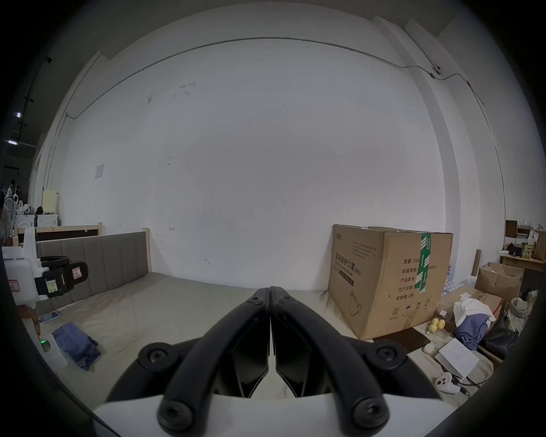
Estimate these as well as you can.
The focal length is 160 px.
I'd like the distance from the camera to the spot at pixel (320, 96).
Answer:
Estimated at 1102mm.
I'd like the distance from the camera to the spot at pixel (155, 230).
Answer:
Estimated at 1146mm.
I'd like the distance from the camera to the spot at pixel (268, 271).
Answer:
Estimated at 1132mm.
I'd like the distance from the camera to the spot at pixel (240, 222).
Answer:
Estimated at 1134mm.
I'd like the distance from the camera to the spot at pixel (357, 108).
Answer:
Estimated at 1088mm.
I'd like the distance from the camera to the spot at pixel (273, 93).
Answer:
Estimated at 1117mm.
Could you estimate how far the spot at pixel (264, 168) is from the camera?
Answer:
1127mm from the camera.
